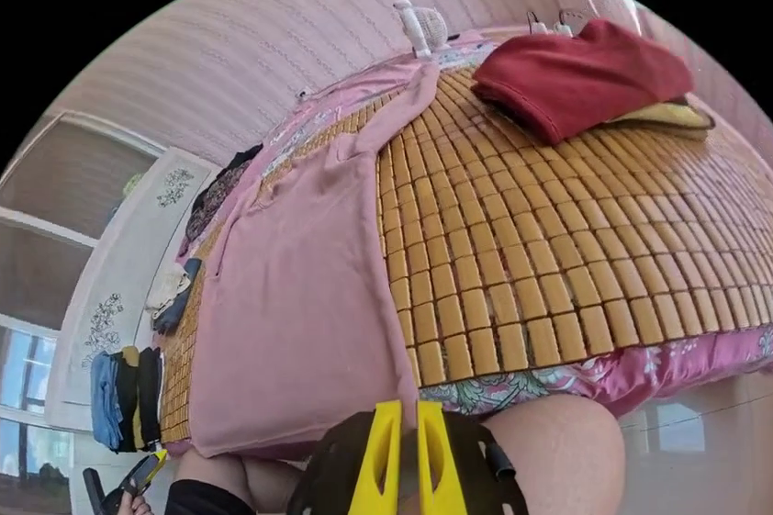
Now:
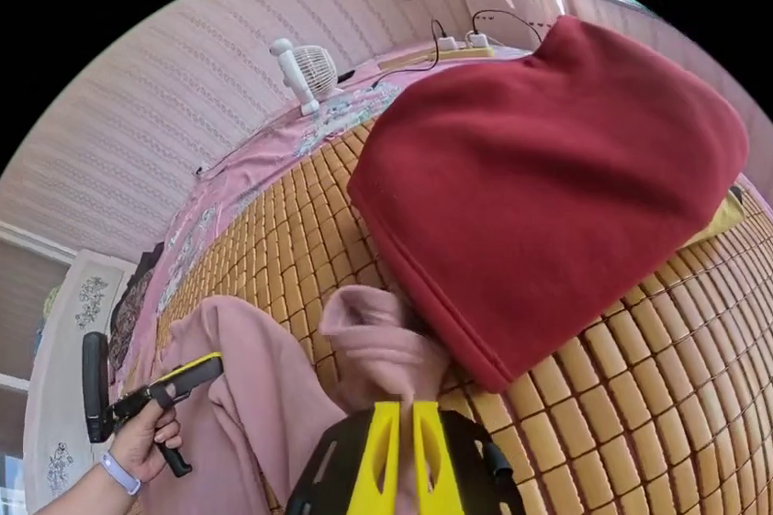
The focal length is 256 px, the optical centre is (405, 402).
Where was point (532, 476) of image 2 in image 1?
[574, 179]
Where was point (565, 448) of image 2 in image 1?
[593, 172]
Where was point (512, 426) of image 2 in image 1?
[560, 161]
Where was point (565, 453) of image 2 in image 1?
[593, 173]
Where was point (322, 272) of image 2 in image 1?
[444, 119]
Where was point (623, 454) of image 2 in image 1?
[630, 181]
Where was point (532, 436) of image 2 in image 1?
[572, 165]
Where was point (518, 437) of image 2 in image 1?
[564, 165]
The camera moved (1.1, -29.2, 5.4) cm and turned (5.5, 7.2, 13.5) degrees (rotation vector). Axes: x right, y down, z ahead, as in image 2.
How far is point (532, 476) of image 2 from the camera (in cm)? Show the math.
Match in image 1: (574, 179)
Lens distortion: too large to triangulate
Depth ≈ 15.3 cm
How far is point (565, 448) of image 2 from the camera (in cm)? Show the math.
Match in image 1: (593, 172)
Lens distortion: too large to triangulate
Depth ≈ 14.7 cm
